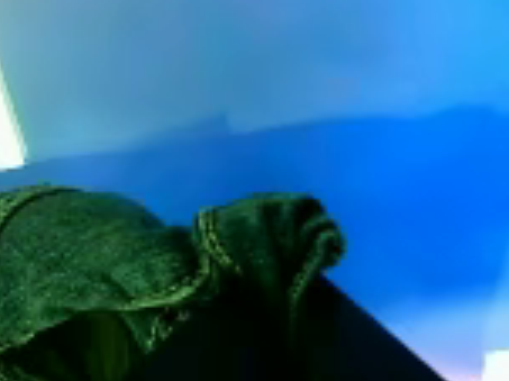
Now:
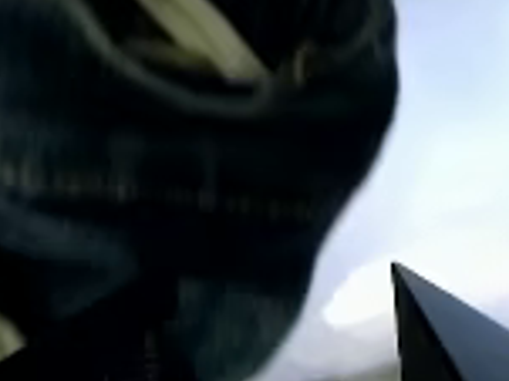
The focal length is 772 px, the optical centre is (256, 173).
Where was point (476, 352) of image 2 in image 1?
on the gripper
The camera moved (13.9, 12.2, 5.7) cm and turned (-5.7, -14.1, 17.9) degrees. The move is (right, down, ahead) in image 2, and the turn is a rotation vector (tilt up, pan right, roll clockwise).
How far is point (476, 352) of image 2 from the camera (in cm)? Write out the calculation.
Match in image 1: it moves with the camera, so can't triangulate
Estimated depth ≈ 15.3 cm
